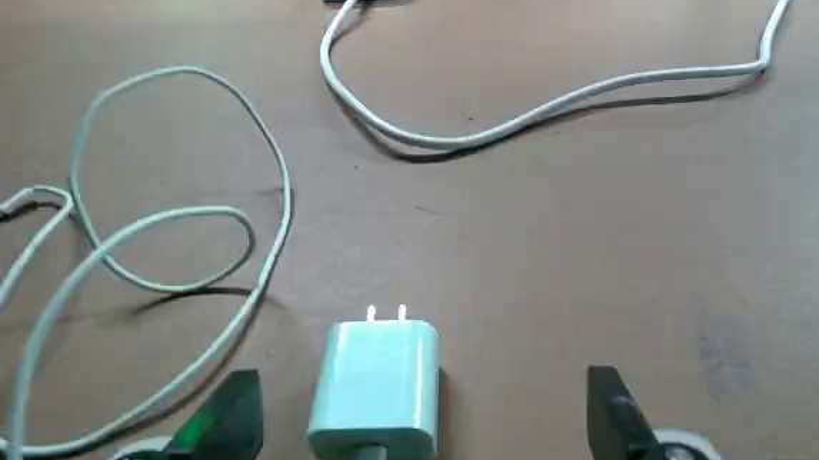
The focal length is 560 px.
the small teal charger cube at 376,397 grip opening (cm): 4
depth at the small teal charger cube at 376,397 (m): 0.18
